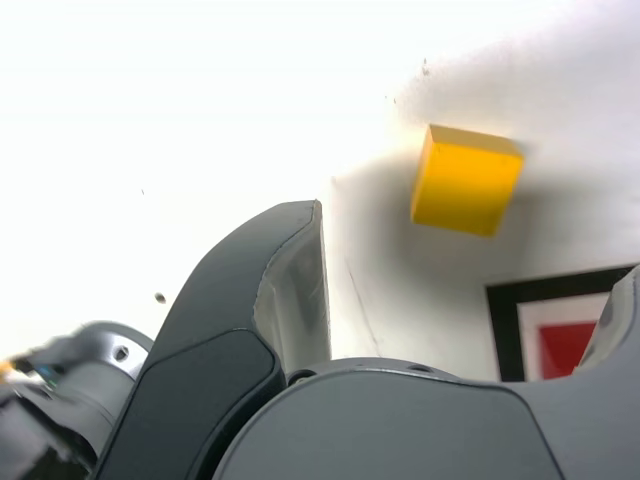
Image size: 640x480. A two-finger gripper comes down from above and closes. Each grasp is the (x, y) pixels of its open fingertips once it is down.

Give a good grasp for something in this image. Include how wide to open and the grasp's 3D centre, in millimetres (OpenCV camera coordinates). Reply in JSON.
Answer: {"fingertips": [[398, 159], [518, 185]], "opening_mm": 63, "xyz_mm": [73, -36, 203]}

